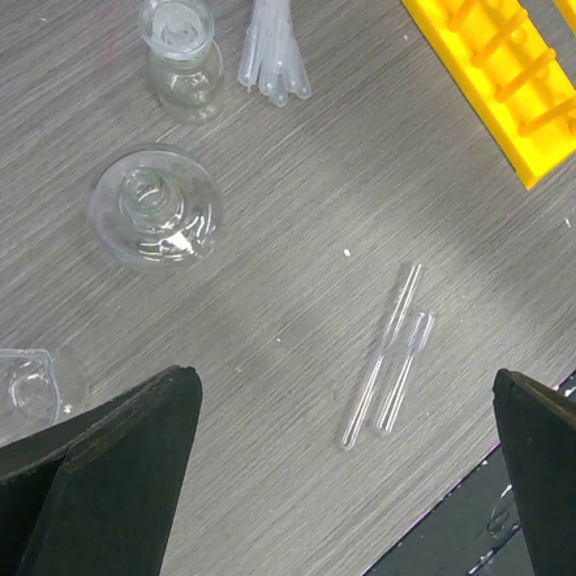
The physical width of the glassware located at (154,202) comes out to 7.5 cm.
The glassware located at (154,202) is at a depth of 28.0 cm.
